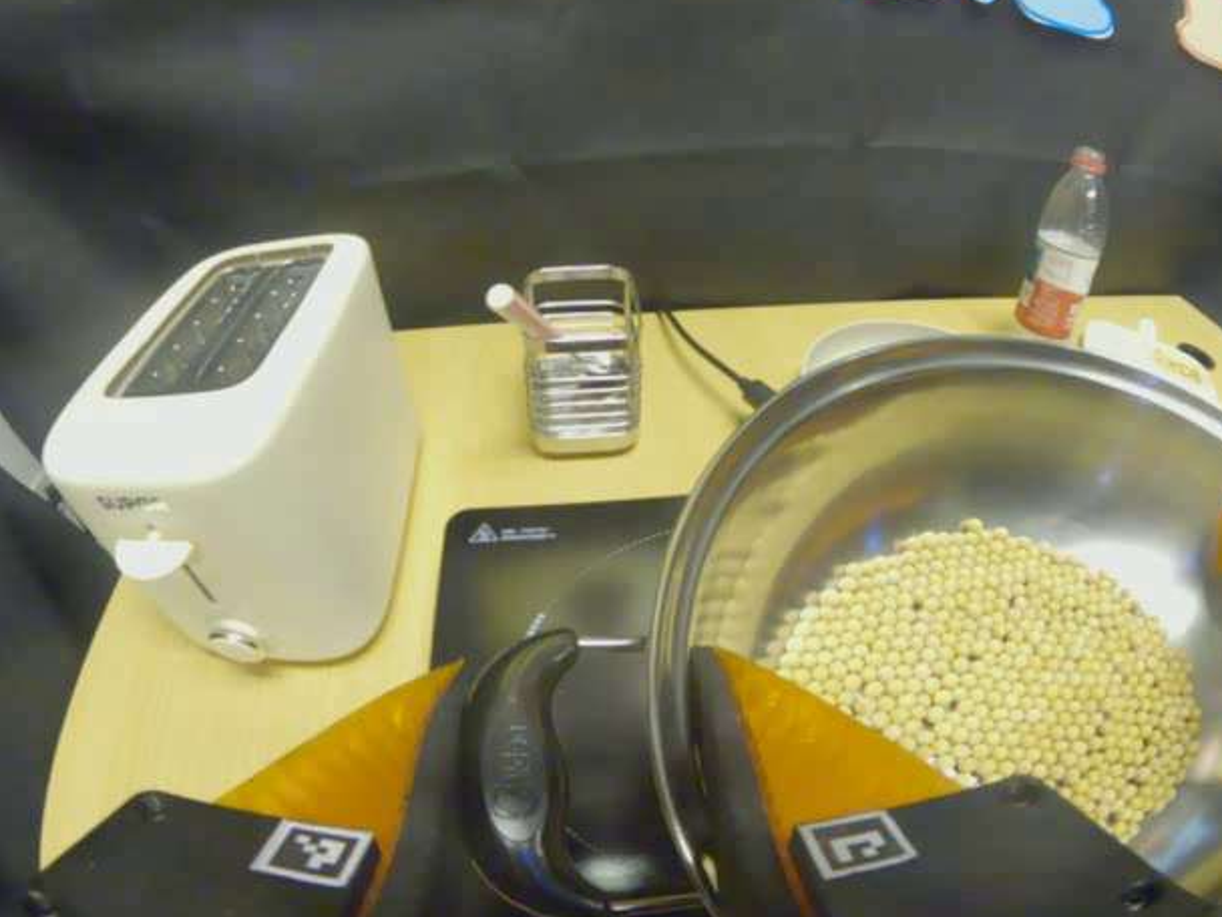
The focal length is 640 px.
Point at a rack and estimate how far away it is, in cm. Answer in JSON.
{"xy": [579, 358], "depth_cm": 44.2}
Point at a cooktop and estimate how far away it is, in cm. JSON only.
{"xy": [545, 556], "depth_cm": 31.4}
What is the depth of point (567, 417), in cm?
44.6
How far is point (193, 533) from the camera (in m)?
0.228
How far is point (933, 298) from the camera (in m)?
0.644
